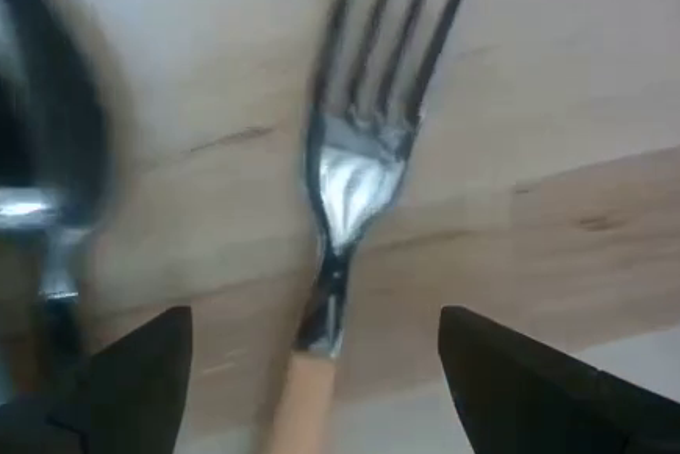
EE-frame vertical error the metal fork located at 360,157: up by 3 cm
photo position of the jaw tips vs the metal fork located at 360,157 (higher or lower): lower
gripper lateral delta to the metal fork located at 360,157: right by 1 cm
